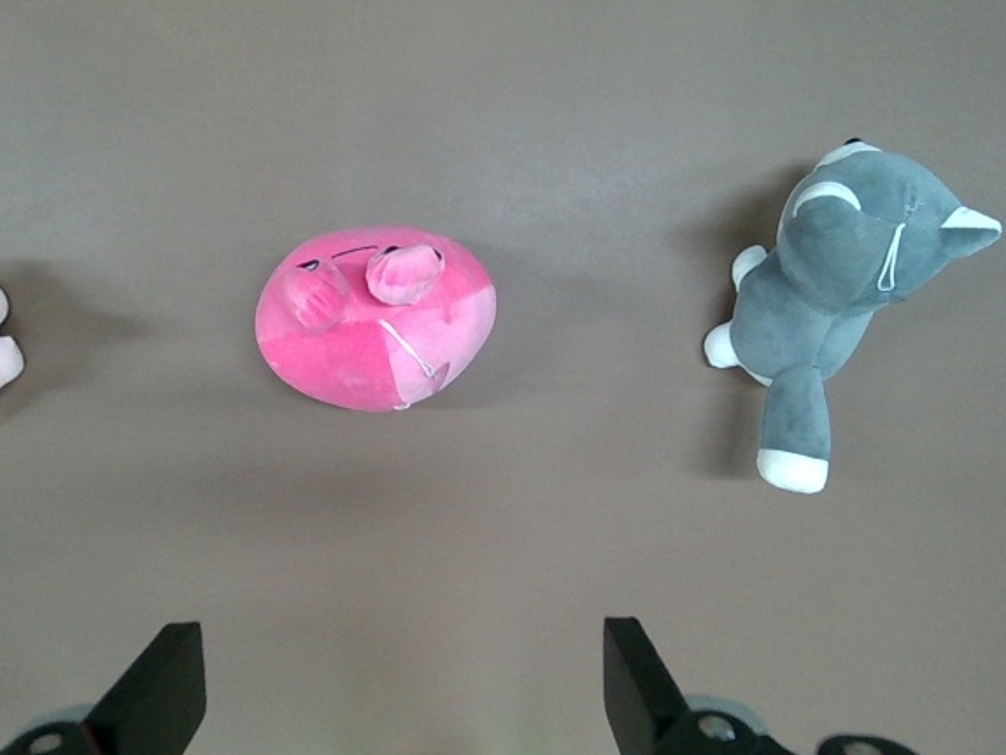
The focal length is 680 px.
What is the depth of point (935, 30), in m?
0.579
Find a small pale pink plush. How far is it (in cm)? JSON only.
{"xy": [372, 316], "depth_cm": 47.2}
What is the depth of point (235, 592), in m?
0.670
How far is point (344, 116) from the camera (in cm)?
59.6
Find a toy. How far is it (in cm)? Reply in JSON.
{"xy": [871, 225], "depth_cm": 46.1}
